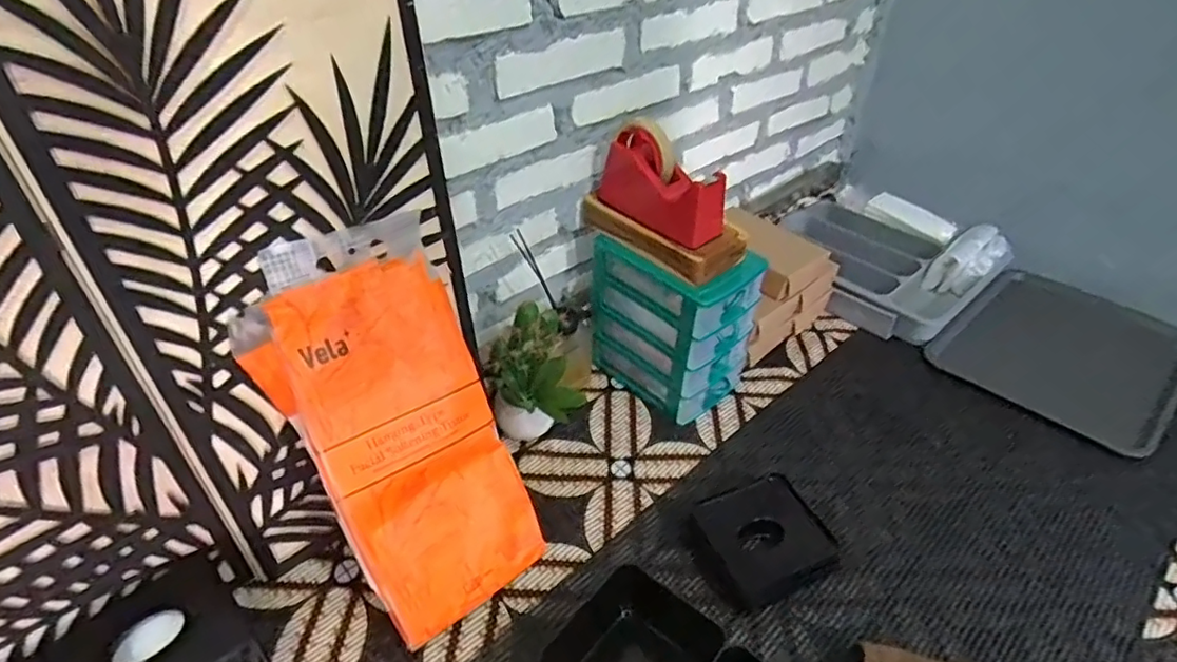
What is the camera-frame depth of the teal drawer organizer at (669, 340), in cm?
85.8
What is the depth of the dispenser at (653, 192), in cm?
75.1
